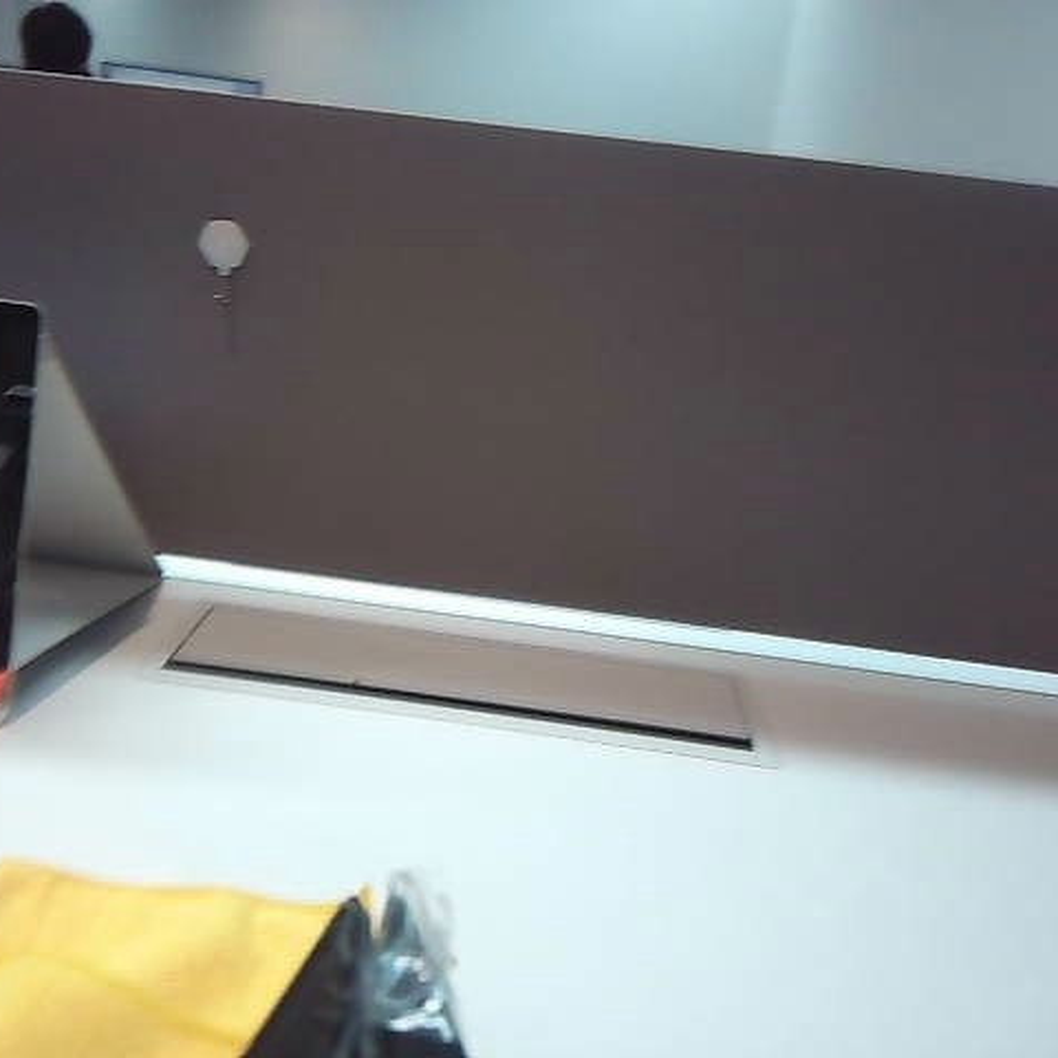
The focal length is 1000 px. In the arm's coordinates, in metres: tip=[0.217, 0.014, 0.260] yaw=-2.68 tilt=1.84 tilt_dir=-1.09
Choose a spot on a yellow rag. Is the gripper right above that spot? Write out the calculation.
Yellow rag: pixel (56, 964)
Going straight down, the gripper lands: below the picture
Error right in the picture ≈ -0.130 m
Error up in the picture ≈ 0.218 m
Picture right, in the arm's axes = (cos(yaw), sin(yaw)) = (cos(-2.68), sin(-2.68)) = (-0.895, -0.445)
Picture up, in the arm's axes = (-sin(yaw), cos(yaw)) = (0.445, -0.895)
Move = error right · picture right + error up · picture up = -0.130 · (-0.895, -0.445) + 0.218 · (0.445, -0.895) = (0.213, -0.137) m
Target = tip + move = (0.217, 0.014) + (0.213, -0.137) = (0.430, -0.123) m
Distance to move = √(0.213² + (-0.137)²) = 0.253 m
Lined up (within 0.02 m)? 0.253 ≥ 0.02, so no
